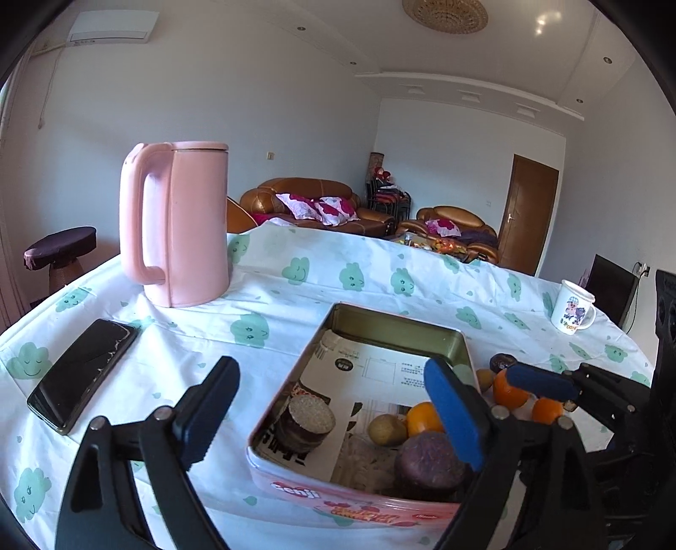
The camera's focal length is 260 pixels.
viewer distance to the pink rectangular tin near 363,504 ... 98 millimeters
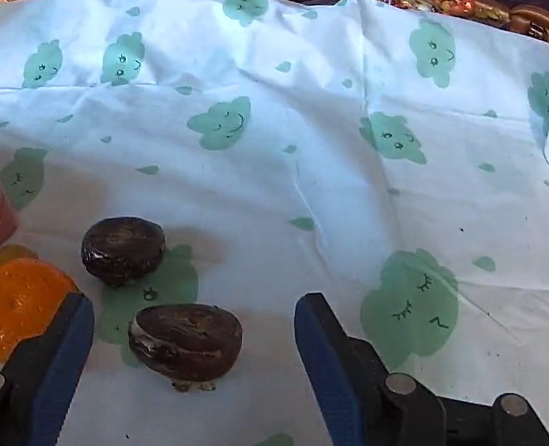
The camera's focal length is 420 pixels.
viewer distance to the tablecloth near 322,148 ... 258 millimeters
